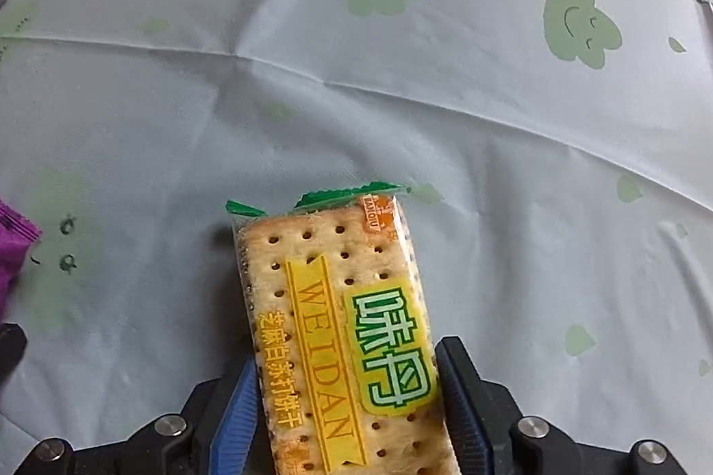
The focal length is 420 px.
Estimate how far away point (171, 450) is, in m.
0.07
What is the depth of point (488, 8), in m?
0.17
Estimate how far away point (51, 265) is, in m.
0.13
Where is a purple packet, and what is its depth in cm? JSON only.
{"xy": [0, 235], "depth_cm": 11.2}
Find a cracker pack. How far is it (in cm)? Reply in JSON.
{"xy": [331, 278], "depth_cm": 11.2}
